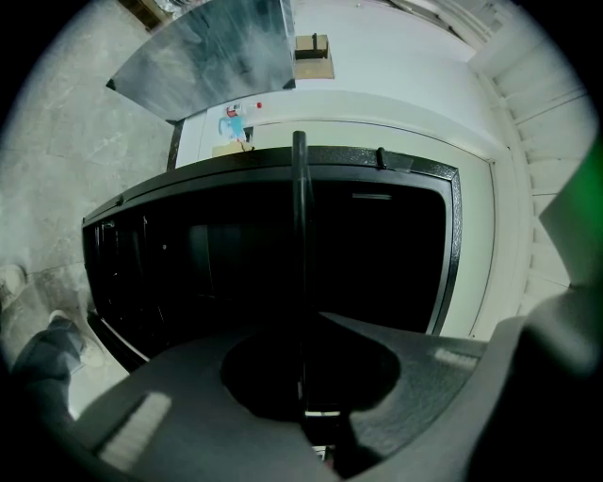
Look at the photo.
> Tell me the distance from the viewpoint to the surface at x=345, y=120. Use meters. Just the number.
0.664
> Can you measure the surface at x=211, y=136 to the surface at x=399, y=138 in meters? Just the number.
1.089
> Say the depth of the surface at x=399, y=138. Use meters. Just the number.
0.655
> Need depth of the surface at x=211, y=136 from the camera. Use meters. Just the number.
0.600
> What's the distance to the surface at x=207, y=232 from the camera position in meters? Just the number.
0.398
> Is the distance from the camera to the surface at x=194, y=187 smaller than the distance from the camera to the surface at x=369, y=117?
Yes
